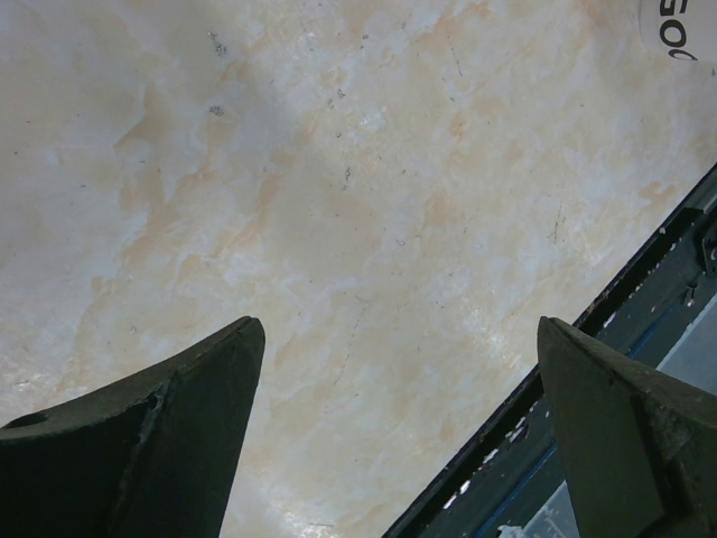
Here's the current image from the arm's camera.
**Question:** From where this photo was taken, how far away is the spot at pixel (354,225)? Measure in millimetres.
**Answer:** Its depth is about 258 millimetres.

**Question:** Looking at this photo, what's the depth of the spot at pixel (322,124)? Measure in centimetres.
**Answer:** Looks like 23.2 centimetres.

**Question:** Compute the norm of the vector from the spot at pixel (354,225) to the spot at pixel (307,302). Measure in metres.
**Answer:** ~0.047 metres

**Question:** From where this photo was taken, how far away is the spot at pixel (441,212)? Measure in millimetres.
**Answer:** That's 283 millimetres.

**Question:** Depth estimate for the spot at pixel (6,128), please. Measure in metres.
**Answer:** The depth is 0.180 metres.

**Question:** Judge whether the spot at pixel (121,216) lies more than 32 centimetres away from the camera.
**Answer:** No

